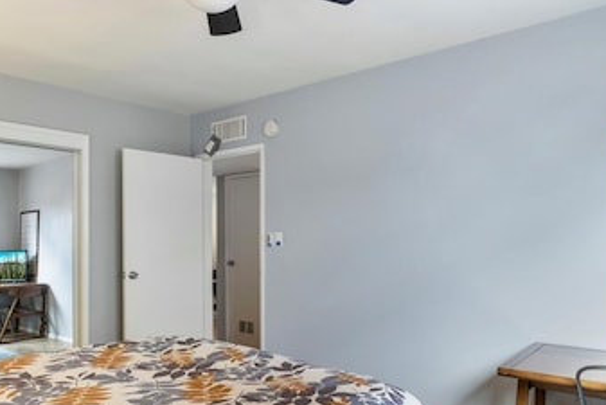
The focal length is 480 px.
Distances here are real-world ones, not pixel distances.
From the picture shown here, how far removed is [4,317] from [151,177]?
151 cm

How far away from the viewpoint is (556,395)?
8.02ft

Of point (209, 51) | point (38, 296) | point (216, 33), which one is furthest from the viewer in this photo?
point (38, 296)

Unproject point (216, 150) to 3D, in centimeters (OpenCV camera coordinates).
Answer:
(-75, -43, 417)

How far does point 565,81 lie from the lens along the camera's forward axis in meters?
2.59

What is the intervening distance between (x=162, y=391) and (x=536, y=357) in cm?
173

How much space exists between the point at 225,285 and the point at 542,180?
140 inches

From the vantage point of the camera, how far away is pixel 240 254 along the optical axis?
518 cm

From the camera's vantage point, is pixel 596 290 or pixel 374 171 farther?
pixel 374 171

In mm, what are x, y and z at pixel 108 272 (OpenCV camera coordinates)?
(-1557, 568, 3751)

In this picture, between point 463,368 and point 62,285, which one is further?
point 62,285

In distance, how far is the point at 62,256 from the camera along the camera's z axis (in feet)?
11.8

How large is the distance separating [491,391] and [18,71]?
3.57 m

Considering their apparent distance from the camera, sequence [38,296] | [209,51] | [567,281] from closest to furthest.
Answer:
1. [567,281]
2. [209,51]
3. [38,296]

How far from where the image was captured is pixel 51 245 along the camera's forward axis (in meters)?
3.58

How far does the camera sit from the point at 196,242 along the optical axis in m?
4.20

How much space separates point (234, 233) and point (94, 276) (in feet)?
6.00

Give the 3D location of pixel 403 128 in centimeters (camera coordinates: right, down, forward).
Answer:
(63, -45, 313)

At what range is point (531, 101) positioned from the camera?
8.80 feet

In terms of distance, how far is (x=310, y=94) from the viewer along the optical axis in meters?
3.62

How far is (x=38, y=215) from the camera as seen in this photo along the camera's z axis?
3.54m

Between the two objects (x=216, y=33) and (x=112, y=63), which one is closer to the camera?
(x=216, y=33)

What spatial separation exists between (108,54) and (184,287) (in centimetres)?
196
